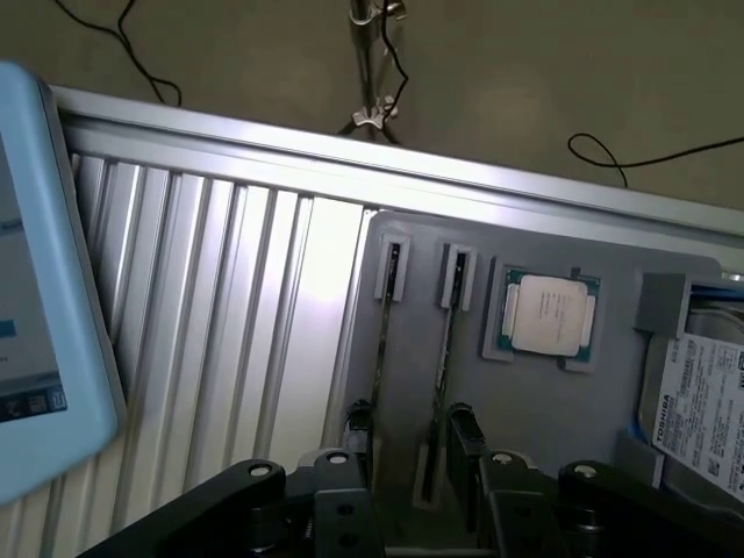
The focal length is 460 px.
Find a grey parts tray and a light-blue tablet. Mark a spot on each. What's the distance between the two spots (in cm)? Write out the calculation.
Grey parts tray: pixel (559, 413), depth ≈ 26.3 cm
Light-blue tablet: pixel (61, 386), depth ≈ 23.7 cm
Difference in the image plane ≈ 27.2 cm
Depth difference = 26.3 - 23.7 = 2.6 cm
Straight-line distance = sqrt(difference in the image plane^2 + depth difference^2) = sqrt(27.2^2 + 2.6^2) = 27.3 cm
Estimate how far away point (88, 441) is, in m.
0.238
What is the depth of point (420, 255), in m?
0.263
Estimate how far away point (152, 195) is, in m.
0.269
